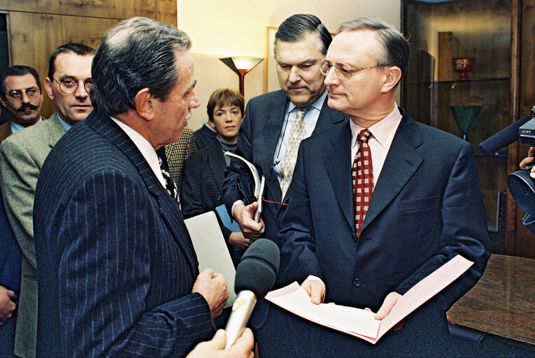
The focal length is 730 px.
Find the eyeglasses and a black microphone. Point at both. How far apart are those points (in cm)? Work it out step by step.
Eyeglasses: pixel (340, 69), depth ≈ 159.0 cm
Black microphone: pixel (252, 283), depth ≈ 107.1 cm
Difference across the image ≈ 43.4 cm
Depth difference = 159.0 − 107.1 = 51.9 cm
Distance = √(difference across the image² + depth difference²) = √(43.4² + 51.9²) = 67.7 cm
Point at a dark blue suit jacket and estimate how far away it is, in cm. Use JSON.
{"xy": [394, 217], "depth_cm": 150.0}
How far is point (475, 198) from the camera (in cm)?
150.0
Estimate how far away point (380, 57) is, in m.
1.58
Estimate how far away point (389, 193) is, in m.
1.51
